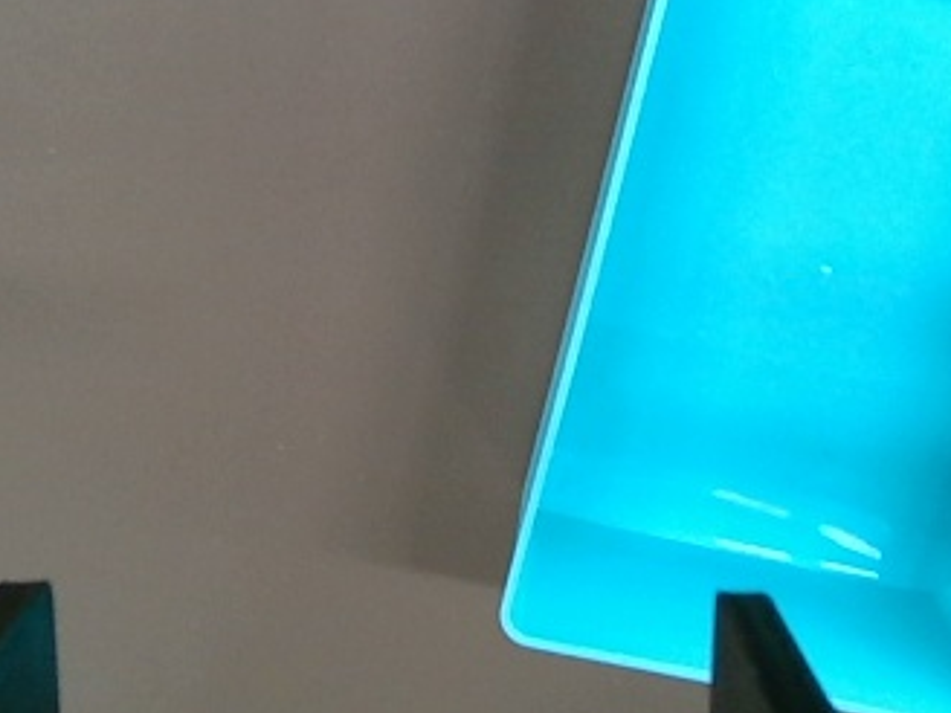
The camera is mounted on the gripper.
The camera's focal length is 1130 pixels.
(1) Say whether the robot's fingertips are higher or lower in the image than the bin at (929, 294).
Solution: lower
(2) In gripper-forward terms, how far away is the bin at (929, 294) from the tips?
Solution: ~35.6 centimeters
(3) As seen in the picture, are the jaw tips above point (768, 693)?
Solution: yes
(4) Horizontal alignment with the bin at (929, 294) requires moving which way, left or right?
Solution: right
